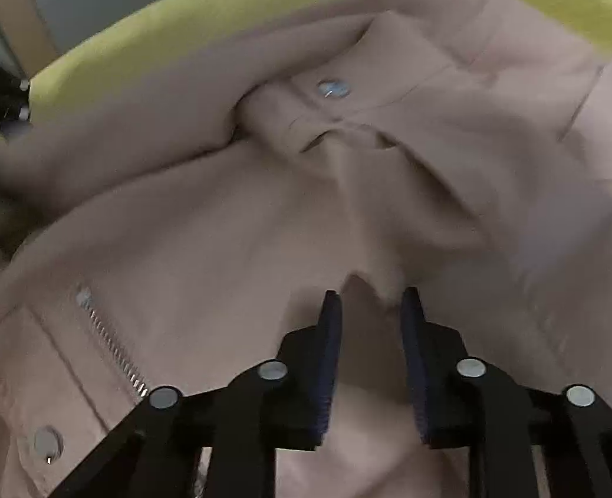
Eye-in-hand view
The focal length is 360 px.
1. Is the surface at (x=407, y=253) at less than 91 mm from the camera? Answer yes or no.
no
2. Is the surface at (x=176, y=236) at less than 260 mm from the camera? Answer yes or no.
yes
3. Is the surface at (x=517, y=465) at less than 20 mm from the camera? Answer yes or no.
no
